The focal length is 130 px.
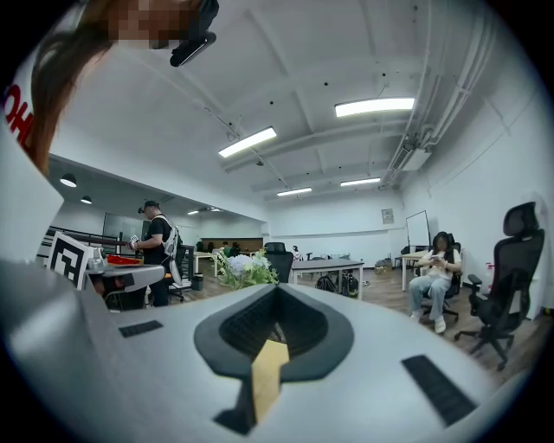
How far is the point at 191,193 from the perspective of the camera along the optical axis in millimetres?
2839

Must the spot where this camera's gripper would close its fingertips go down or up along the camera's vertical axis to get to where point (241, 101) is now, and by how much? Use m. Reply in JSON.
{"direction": "up", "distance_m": 2.240}

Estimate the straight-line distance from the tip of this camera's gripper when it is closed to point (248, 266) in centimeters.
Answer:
26.1

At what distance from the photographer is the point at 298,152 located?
3.235 meters

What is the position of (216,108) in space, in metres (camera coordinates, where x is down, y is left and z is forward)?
(-2.174, 1.179, 1.943)

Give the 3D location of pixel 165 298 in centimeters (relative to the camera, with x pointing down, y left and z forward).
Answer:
(105.5, 148.1, 124.9)

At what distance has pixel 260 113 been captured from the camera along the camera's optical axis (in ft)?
7.120

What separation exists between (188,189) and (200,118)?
5.371 feet

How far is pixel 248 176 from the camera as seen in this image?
444.7 cm

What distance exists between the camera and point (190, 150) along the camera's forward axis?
2773mm

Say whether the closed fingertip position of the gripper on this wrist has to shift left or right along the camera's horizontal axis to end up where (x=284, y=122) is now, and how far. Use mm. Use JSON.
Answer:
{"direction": "right", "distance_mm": 159}

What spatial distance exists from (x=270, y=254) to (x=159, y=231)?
1475mm

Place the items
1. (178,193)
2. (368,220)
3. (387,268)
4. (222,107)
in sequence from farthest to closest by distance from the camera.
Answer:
(368,220) > (387,268) > (178,193) > (222,107)

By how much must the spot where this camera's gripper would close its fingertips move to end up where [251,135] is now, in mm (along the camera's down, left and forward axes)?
(-1406, 405, 1745)

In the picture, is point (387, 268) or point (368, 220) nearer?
point (387, 268)

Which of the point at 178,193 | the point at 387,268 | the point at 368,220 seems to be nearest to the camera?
the point at 178,193

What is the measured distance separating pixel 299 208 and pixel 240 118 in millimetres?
4024

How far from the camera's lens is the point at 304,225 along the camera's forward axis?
5281mm

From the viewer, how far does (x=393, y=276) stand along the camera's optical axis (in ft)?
9.220

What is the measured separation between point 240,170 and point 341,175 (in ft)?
10.588

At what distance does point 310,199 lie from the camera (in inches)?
207.90

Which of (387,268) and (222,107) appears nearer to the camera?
(222,107)

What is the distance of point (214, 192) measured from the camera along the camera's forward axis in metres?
3.480

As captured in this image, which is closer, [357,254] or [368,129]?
[368,129]

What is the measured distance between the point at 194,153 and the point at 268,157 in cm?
199.0

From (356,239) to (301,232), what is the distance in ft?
7.044

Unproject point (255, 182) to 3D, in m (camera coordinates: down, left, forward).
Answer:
(-1.417, 0.825, 4.868)
